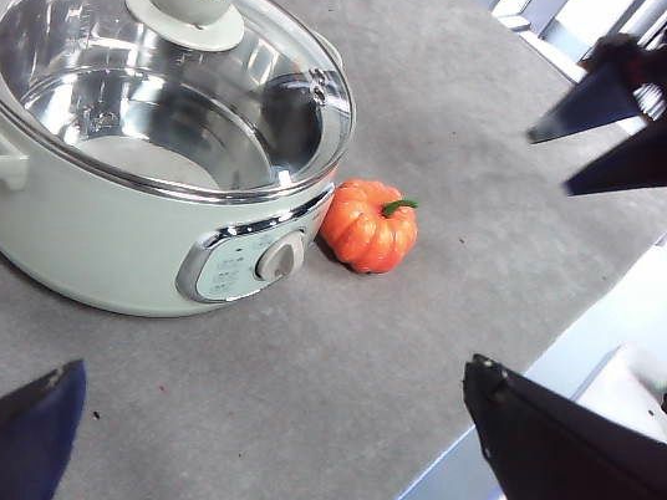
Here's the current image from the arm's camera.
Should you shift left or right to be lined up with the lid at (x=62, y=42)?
left

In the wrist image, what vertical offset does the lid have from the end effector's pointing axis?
up: 3.0in

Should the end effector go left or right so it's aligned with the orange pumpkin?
right

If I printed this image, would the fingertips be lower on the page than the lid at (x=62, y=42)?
yes

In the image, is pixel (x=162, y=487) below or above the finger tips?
below

